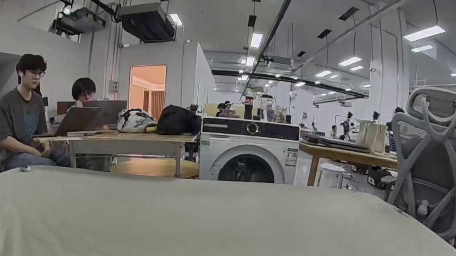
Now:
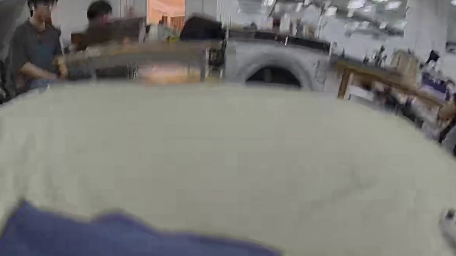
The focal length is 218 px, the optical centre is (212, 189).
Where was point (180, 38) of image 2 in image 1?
[157, 127]
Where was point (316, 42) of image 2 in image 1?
[285, 126]
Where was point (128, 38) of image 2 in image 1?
[107, 126]
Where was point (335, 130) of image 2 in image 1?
[304, 235]
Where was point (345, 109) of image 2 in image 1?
[319, 196]
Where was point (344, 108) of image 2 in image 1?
[317, 195]
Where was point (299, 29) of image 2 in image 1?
[269, 113]
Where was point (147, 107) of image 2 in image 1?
[122, 217]
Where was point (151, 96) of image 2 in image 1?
[126, 199]
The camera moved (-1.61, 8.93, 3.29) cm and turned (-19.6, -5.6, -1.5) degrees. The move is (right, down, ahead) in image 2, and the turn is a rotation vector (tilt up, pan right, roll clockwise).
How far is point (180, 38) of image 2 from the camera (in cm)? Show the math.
Match in image 1: (157, 127)
Lens distortion: too large to triangulate
Depth by eye ≈ 103.6 cm
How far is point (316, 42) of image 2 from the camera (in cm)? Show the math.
Match in image 1: (285, 126)
Lens distortion: too large to triangulate
Depth by eye ≈ 92.8 cm
